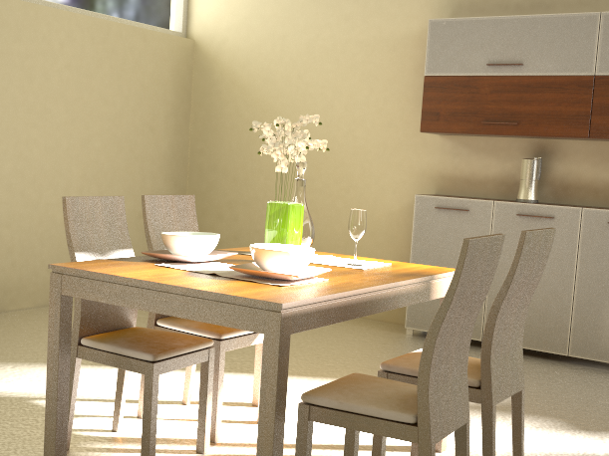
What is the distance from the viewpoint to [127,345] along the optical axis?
10.8 ft

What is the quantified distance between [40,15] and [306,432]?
4.50 meters

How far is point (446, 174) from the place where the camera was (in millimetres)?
6579

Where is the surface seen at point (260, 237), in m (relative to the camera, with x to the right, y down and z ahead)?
(-0.37, 0.08, 7.46)

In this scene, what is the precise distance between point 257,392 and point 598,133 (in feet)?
9.36

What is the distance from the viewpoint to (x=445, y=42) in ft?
20.3

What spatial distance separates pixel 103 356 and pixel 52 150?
11.4 ft

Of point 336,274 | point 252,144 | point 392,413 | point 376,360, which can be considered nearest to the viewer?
point 392,413

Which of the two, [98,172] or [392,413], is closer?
[392,413]

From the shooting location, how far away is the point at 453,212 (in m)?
6.20

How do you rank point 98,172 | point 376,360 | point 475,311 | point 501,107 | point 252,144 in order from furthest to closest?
point 252,144 > point 98,172 > point 501,107 > point 376,360 > point 475,311

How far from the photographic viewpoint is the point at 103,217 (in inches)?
141

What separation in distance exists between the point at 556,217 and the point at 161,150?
133 inches

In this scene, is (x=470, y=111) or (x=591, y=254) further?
(x=470, y=111)

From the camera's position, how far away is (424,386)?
8.65 feet

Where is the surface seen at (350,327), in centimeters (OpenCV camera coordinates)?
(34, 74, 658)

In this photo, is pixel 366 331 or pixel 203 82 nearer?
pixel 366 331

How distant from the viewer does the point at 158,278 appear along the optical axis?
2.94m

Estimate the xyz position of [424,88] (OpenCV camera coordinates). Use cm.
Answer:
(84, -98, 628)

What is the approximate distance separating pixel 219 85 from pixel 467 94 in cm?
241

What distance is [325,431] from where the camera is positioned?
3984 mm

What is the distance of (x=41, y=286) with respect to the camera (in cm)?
650

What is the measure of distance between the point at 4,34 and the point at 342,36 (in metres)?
2.56
